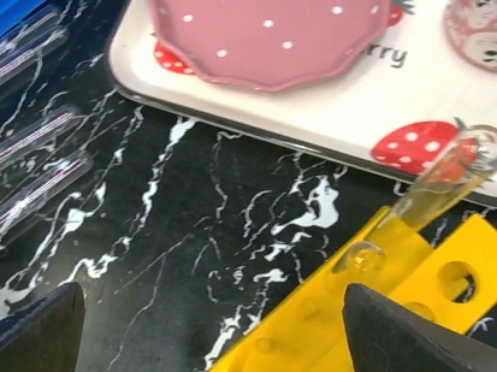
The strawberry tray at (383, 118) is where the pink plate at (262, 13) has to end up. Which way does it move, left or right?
right
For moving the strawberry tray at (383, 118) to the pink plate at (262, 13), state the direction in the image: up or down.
up
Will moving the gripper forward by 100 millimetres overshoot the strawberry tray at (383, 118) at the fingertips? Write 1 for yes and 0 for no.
0
